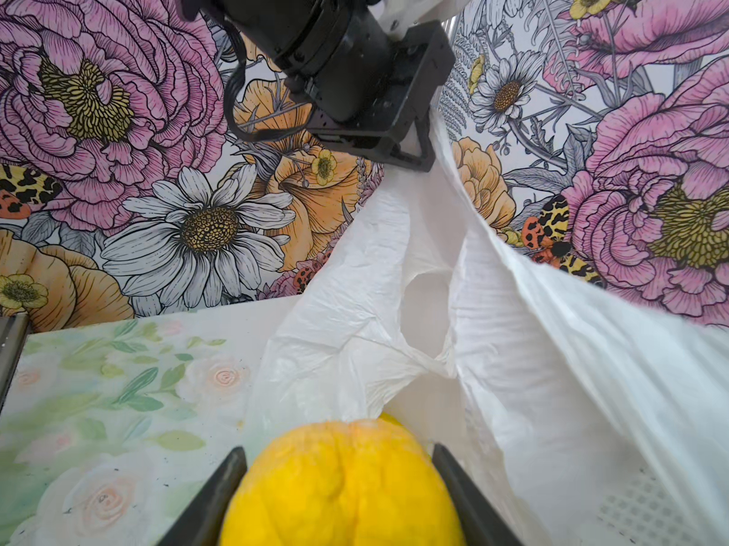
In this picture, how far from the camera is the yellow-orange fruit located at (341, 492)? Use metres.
Looks like 0.066 metres.
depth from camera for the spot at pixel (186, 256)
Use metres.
0.543 metres from the camera.
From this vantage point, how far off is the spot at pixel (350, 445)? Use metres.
About 0.074 metres.
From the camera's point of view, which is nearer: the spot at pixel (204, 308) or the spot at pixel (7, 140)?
The spot at pixel (7, 140), by the look of it.
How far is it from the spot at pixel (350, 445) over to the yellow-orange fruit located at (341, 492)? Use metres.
roughly 0.010 metres
